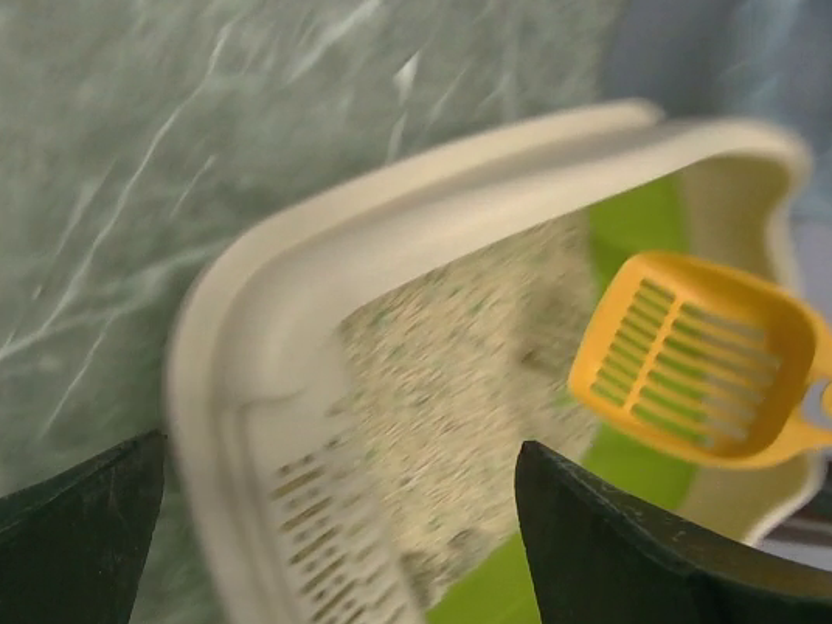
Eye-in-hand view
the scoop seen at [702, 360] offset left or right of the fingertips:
right 7.5 inches
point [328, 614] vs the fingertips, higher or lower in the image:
lower
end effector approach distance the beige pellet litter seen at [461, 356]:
6.1 inches
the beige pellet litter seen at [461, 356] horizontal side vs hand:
right
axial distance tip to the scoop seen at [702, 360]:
5.5 inches
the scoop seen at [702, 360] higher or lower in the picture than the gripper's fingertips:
higher
